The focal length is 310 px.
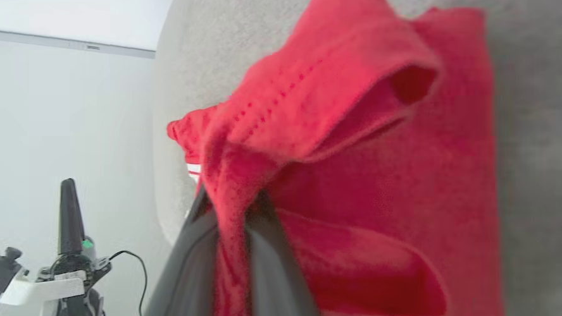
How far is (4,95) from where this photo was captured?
2.509 feet

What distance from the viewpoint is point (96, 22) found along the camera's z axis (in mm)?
880

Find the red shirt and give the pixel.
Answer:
(395,186)

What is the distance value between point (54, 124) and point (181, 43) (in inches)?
24.86

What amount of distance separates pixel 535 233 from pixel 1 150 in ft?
3.562

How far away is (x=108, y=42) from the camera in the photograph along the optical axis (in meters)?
1.005

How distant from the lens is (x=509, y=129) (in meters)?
0.127

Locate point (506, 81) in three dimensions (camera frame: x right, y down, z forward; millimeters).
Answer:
(83, -29, 126)

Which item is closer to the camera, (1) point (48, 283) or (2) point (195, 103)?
(1) point (48, 283)

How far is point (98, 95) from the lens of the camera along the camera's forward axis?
96.3 centimetres

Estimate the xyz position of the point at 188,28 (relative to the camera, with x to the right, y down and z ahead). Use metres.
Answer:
(-0.141, -0.198, 0.455)

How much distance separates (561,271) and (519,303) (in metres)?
0.020

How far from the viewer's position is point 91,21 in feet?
2.856

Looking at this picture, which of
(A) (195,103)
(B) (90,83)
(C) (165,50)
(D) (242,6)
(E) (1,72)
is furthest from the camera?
(B) (90,83)

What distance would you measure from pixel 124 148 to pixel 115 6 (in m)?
0.426

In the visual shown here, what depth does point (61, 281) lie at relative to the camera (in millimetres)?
306

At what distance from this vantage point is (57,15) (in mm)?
822

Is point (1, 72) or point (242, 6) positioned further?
point (1, 72)
